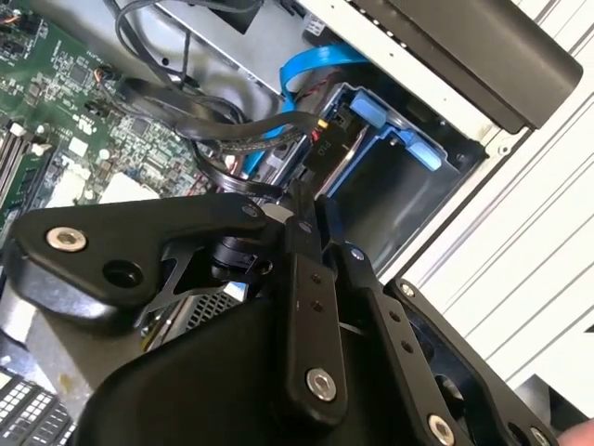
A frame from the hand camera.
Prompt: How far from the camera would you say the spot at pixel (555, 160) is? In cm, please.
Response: ~31.0 centimeters

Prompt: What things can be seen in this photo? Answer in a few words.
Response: Black gripper, green circuit board, cables, open computer case

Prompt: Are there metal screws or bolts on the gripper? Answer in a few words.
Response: Yes, several silver ones

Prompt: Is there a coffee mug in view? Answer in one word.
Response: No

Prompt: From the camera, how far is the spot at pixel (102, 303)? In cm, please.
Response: ~6.6 centimeters

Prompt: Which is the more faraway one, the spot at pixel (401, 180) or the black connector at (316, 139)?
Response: The spot at pixel (401, 180)

